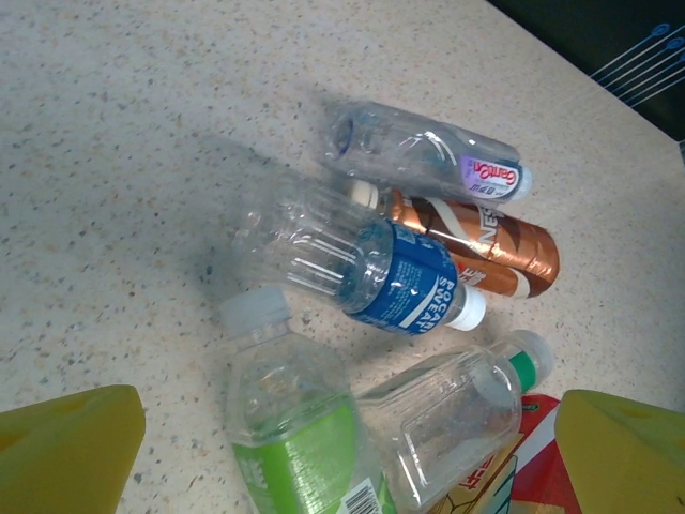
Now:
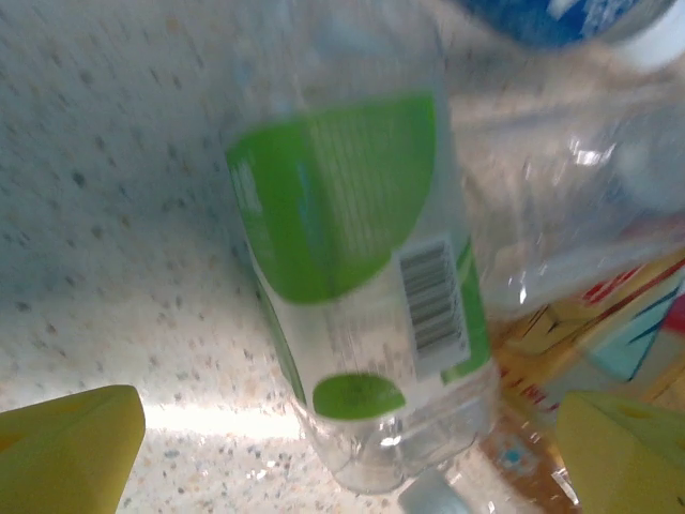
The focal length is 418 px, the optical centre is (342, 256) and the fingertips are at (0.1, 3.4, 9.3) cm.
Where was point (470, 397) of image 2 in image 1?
out of view
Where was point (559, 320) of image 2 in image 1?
[454, 505]
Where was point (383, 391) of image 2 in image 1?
out of view
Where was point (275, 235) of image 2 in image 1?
[276, 501]
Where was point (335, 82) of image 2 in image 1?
[297, 415]
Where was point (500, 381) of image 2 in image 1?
out of view
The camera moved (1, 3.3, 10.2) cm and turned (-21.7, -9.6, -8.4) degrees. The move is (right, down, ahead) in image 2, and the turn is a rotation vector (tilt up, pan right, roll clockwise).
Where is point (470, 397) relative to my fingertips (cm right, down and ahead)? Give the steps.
Match in image 1: out of view, so can't triangulate
Depth by eye ≈ 11.1 cm
Right of the camera = (x − centre x) × depth / focal length = (470 − 342) × 11.1 / 418 = 3.4 cm
Down from the camera = (y − centre y) × depth / focal length = (397 − 256) × 11.1 / 418 = 3.7 cm
From the fingertips = (right, down, depth) − fingertips = (3.4, 3.7, 11.1) − (0.1, 3.4, 9.3) = (3.3, 0.3, 1.8) cm
Would closing now pinch that exact spot? maybe
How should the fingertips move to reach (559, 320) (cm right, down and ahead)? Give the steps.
Match in image 1: (454, 505)
Lens distortion: small
Corrected for the turn = (454, 505) rotated by (21.7, 9.6, 8.4) degrees = (488, 346)
Disparity in x = 488 − 559 = -71 px
Pixels from centre = 488 − 342 = 146 px
Depth = (focal length × move right − pixels from centre × move ahead) / disparity = (418 × 1 − 146 × 10.2) / (-71) = (418 − 1489.2) / (-71) = -1071.2 / (-71) = 15.1 cm
Right of the camera = (x − centre x) × depth / focal length = (559 − 342) × 15.1 / 418 = 7.8 cm
Down from the camera = (y − centre y) × depth / focal length = (320 − 256) × 15.1 / 418 = 2.3 cm
From the fingertips = (right, down, depth) − fingertips = (7.8, 2.3, 15.1) − (0.1, 3.4, 9.3) = (7.7, -1.1, 5.8) cm
Would closing now pinch that exact spot? no
